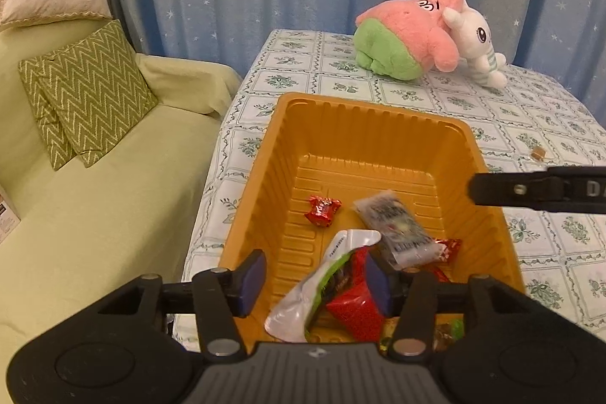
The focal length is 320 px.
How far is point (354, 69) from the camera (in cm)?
54.7
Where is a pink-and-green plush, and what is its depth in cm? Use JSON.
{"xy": [400, 37], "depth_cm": 46.2}
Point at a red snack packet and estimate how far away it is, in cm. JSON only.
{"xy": [324, 208], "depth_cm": 29.1}
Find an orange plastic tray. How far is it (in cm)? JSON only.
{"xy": [347, 150], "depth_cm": 36.0}
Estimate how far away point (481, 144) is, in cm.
41.3
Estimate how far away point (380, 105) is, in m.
0.34
